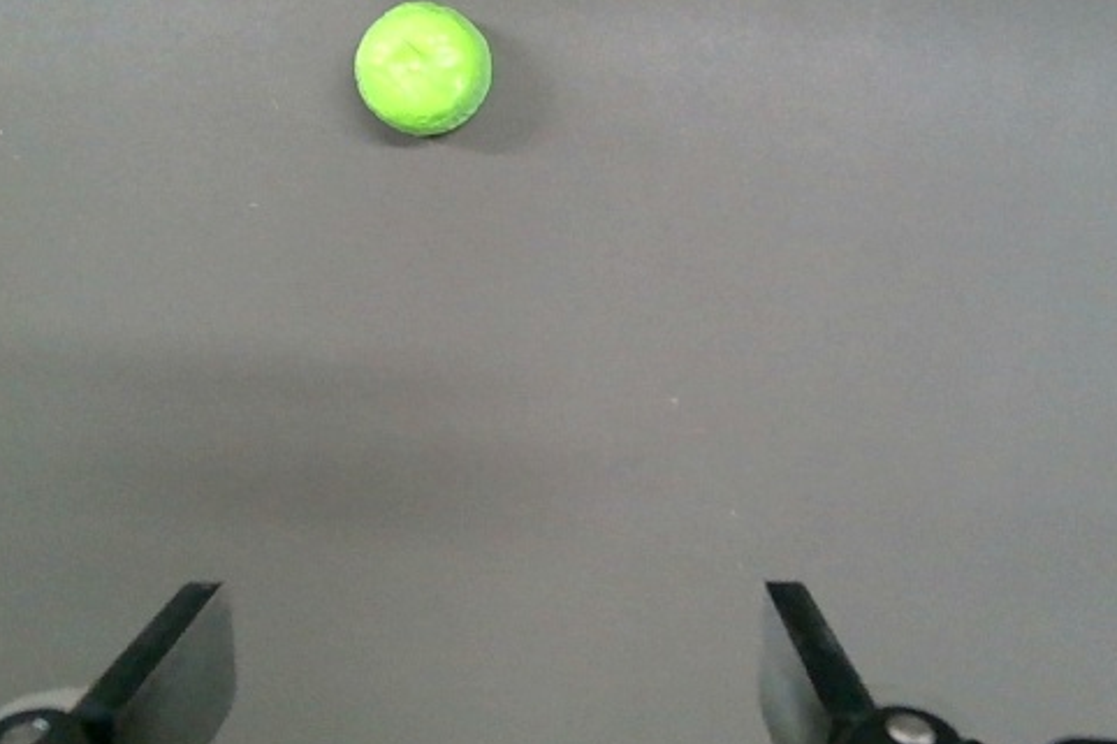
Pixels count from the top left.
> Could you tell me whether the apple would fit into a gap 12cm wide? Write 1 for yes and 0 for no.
1
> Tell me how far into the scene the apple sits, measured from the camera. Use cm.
47.1cm
